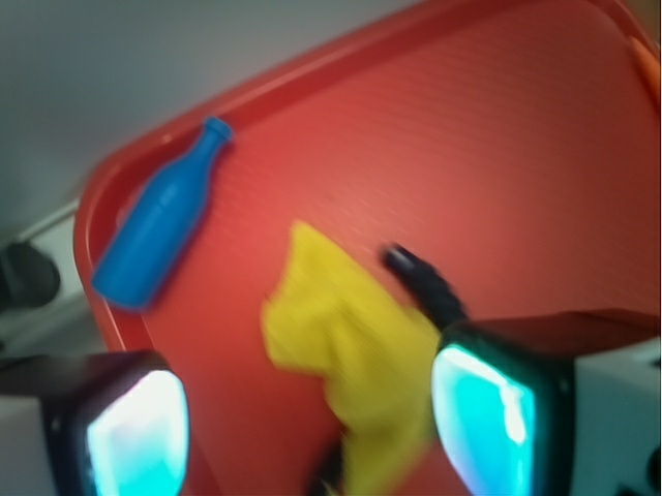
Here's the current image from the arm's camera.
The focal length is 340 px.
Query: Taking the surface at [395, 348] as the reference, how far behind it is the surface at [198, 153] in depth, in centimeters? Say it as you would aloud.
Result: three centimetres
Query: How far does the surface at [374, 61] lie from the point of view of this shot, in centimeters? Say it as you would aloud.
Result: twenty centimetres
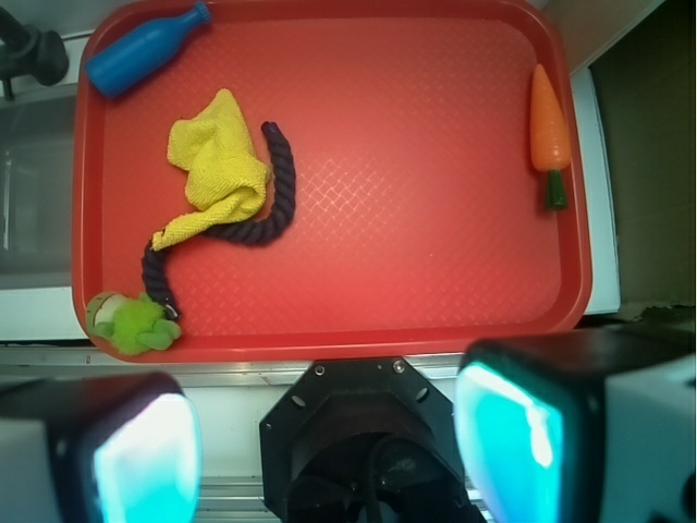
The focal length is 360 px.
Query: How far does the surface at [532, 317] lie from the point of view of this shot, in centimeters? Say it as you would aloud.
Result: twenty-nine centimetres
